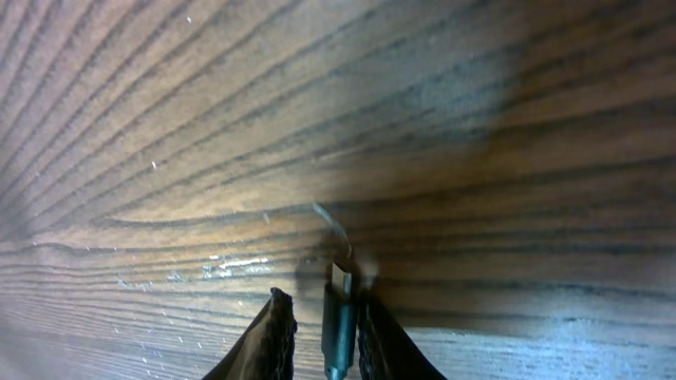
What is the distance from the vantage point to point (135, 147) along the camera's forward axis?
0.368 feet

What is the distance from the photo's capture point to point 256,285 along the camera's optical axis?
4.56 inches

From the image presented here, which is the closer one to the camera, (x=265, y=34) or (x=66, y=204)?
(x=265, y=34)

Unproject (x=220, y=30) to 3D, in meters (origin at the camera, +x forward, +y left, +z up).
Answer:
(0.080, 0.027, 0.037)

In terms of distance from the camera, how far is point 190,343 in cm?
15.6

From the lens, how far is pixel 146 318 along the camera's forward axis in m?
0.165

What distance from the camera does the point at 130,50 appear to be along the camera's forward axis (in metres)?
0.095

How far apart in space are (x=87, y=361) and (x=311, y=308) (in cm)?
22.6

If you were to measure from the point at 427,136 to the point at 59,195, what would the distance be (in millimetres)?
162

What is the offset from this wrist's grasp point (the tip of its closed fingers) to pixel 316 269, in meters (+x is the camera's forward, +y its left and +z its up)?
(0.005, 0.005, 0.011)

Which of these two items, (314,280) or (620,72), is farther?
(314,280)

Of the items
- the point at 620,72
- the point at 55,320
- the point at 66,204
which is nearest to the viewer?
the point at 620,72

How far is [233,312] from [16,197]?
0.444ft

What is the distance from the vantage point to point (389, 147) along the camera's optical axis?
0.074 m

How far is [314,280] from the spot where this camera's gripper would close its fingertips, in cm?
1.2

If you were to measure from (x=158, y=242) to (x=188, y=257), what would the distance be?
0.015 metres

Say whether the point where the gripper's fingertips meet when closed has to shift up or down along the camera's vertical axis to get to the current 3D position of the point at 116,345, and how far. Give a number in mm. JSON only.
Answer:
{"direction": "down", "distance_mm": 57}

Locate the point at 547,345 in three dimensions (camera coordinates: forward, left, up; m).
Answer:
(0.078, -0.049, -0.036)

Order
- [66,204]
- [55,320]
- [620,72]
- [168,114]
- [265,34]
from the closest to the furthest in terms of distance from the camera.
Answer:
[620,72] < [265,34] < [168,114] < [66,204] < [55,320]

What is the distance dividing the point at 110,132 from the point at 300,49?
0.080 metres

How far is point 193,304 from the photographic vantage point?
0.139 m

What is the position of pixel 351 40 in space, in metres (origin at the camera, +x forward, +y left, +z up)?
(0.068, -0.003, 0.030)

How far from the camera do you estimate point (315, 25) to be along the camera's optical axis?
7.0 cm

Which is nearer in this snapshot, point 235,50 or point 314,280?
point 235,50

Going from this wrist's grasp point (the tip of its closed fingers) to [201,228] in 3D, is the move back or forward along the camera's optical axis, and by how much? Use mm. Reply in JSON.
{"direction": "forward", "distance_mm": 21}

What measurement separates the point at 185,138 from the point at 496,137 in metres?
0.083

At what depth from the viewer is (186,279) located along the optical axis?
0.133 m
